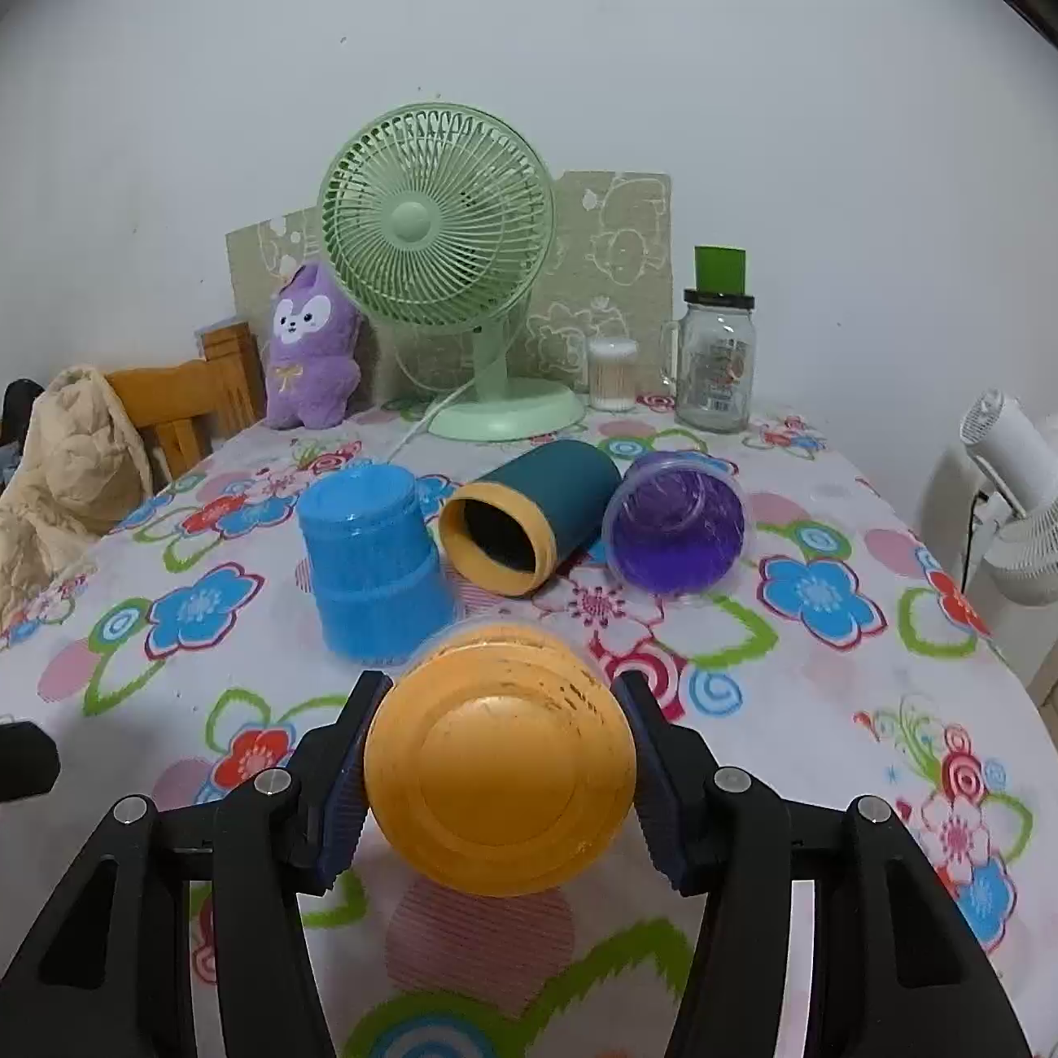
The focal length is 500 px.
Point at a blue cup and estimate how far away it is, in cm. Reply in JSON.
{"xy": [380, 589], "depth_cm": 20.2}
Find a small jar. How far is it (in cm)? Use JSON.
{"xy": [610, 358], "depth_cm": 50.0}
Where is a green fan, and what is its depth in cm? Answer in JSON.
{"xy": [434, 203], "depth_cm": 32.0}
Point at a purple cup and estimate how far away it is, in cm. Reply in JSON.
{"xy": [674, 519], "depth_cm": 25.5}
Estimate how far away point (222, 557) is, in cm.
32.7
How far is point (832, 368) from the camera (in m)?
0.51
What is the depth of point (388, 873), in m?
0.14
